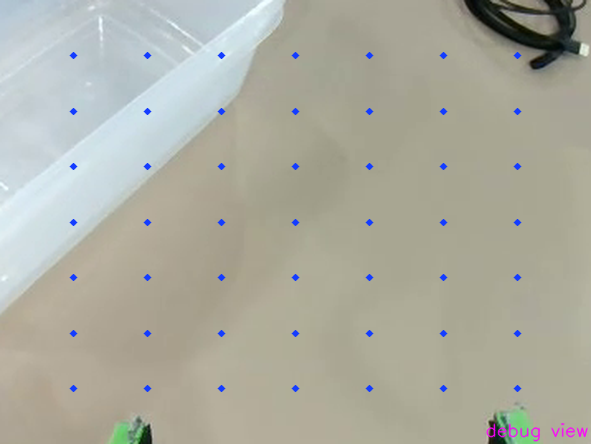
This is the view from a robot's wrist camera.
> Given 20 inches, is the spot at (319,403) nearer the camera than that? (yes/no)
Yes.
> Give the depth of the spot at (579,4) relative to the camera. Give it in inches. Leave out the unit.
25.3
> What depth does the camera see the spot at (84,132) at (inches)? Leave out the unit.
16.4
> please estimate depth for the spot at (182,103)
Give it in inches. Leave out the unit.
14.0
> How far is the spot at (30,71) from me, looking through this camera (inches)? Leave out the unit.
17.1
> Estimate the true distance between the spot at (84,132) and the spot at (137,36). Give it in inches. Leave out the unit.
4.1
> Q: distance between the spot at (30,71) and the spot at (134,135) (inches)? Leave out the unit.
7.1
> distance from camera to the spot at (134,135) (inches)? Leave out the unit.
12.7
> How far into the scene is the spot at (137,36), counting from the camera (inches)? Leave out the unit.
18.5
